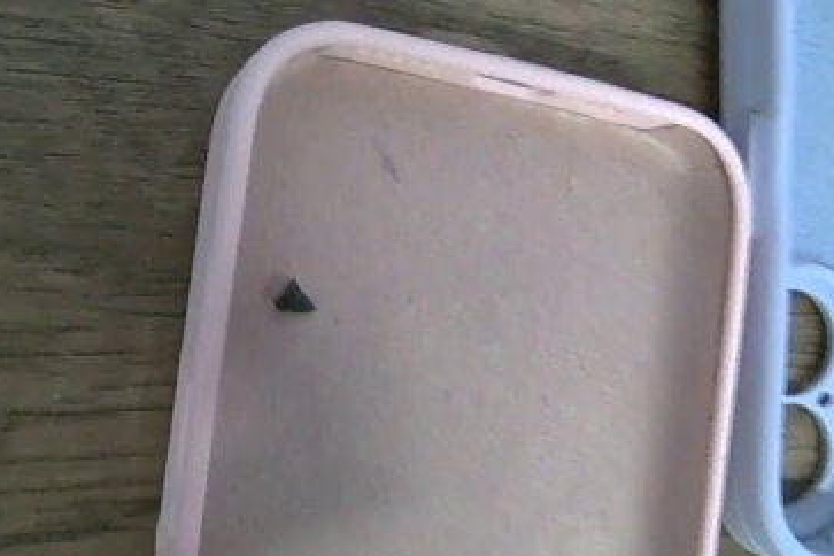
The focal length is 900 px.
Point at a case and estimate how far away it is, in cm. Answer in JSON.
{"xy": [474, 421], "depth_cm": 12.5}
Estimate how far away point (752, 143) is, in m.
0.128
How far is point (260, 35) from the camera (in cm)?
11.7
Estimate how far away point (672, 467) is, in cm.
13.0
